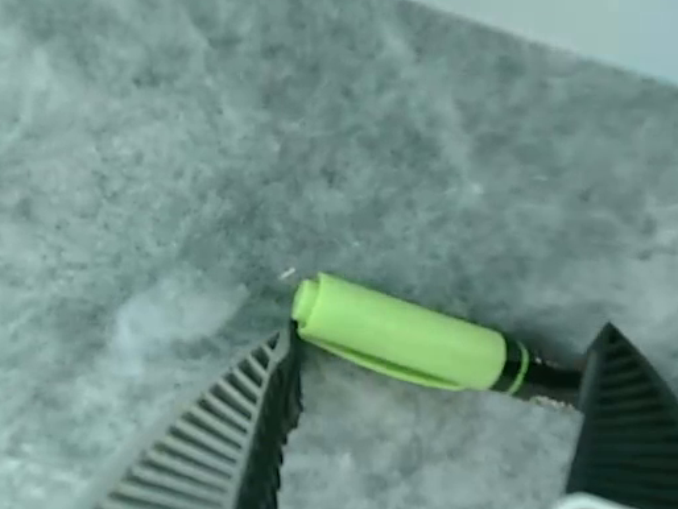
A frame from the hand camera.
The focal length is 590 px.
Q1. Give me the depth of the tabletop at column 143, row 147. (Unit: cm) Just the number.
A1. 11.8

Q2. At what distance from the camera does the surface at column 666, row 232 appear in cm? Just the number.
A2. 13.0

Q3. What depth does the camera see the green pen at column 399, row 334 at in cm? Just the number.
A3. 11.9

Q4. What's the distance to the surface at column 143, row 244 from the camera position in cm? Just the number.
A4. 12.3

